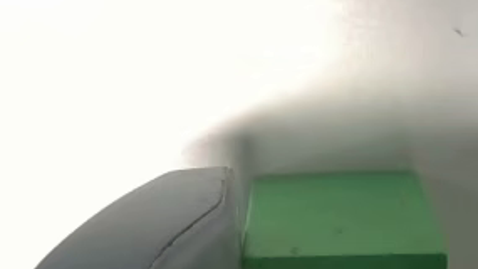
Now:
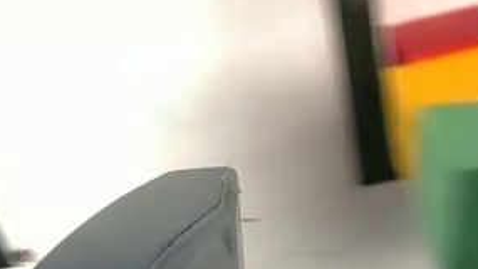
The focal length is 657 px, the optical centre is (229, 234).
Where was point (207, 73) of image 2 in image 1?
out of view
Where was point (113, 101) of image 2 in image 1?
out of view
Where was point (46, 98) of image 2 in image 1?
out of view
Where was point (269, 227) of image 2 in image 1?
out of view
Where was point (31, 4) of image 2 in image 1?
out of view
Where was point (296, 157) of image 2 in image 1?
out of view
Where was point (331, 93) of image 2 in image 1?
out of view
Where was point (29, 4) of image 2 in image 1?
out of view
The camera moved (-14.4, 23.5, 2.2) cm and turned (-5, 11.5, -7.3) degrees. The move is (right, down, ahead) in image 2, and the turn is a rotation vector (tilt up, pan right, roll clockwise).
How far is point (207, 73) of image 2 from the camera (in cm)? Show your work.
Same point in image 1: out of view, so can't triangulate
Depth by eye ≈ 27.0 cm
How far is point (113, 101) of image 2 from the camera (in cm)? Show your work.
Same point in image 1: out of view, so can't triangulate
Depth by eye ≈ 27.7 cm
